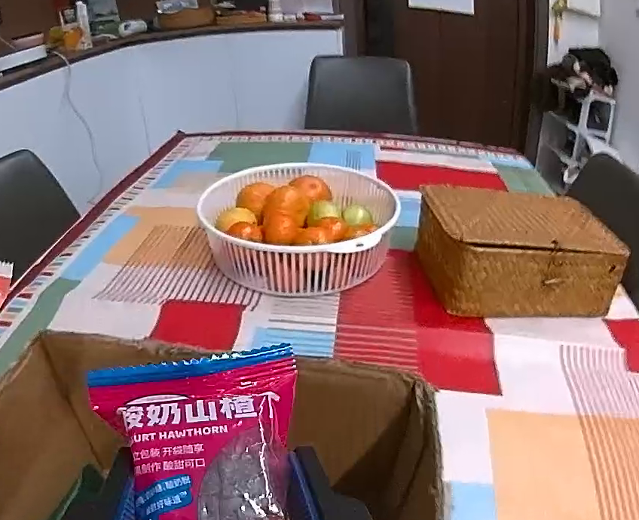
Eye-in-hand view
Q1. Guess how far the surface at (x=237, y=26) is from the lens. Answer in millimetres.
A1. Around 1763 mm.

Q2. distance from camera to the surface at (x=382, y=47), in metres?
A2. It's roughly 2.179 m from the lens.

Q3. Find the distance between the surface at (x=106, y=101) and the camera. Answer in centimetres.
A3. The surface at (x=106, y=101) sits about 162.1 cm away.

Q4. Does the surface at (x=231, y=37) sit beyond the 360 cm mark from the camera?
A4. no

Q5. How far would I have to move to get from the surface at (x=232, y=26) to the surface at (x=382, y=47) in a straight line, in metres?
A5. roughly 0.792 m

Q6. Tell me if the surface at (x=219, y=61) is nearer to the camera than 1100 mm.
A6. no

